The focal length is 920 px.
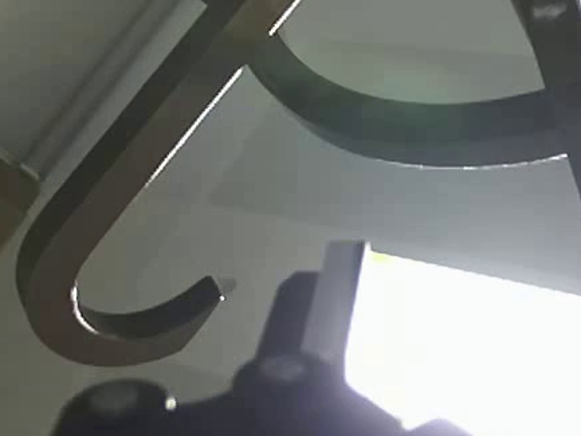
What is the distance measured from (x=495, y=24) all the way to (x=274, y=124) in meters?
0.812

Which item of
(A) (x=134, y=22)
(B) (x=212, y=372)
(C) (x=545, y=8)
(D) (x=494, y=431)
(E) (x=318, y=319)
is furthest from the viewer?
(A) (x=134, y=22)

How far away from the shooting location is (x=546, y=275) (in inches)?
45.54

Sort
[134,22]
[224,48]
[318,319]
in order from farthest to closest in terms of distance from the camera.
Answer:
[134,22]
[224,48]
[318,319]

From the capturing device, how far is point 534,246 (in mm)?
1195

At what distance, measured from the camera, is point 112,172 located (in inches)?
14.34

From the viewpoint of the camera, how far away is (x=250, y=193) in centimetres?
152.7

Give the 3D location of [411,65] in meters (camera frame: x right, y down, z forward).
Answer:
(0.205, -0.258, 1.529)

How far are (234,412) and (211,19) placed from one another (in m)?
0.257

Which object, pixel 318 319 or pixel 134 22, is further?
pixel 134 22

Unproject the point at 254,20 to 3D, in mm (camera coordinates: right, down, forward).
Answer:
(-13, -74, 347)

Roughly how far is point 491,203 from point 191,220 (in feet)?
1.734

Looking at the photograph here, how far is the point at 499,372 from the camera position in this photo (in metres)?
1.117

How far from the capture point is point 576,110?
10.29 inches

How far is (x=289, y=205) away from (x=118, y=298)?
31.1 cm

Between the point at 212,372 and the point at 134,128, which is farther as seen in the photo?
the point at 212,372

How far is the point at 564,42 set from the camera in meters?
0.267

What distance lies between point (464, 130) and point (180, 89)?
113 mm

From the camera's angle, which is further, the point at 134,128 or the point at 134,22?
the point at 134,22

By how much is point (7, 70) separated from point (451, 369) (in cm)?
183.6

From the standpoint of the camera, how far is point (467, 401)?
3.667ft

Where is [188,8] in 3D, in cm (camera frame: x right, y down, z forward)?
(-30.6, -64.8, 288.0)

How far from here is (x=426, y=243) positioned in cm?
129.1
